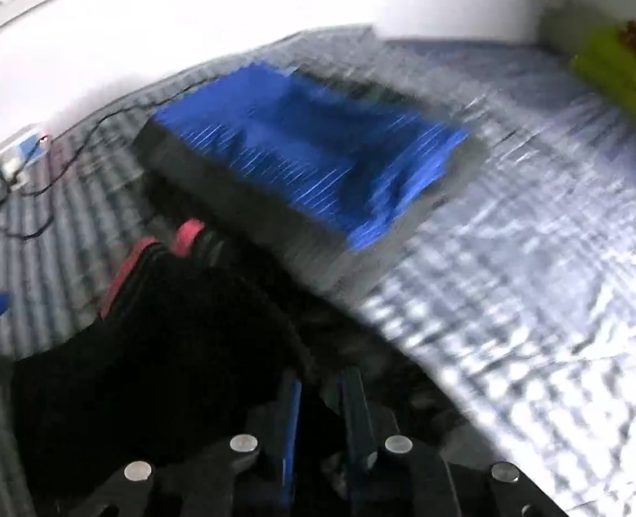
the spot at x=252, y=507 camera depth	5.2 centimeters
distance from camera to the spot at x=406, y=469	5.8 centimeters
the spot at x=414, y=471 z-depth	5.6 centimeters
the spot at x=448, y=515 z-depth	4.3 centimeters
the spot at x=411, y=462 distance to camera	5.9 centimeters
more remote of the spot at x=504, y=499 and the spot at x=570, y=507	the spot at x=570, y=507
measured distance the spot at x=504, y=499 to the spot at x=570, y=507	21.8 centimeters
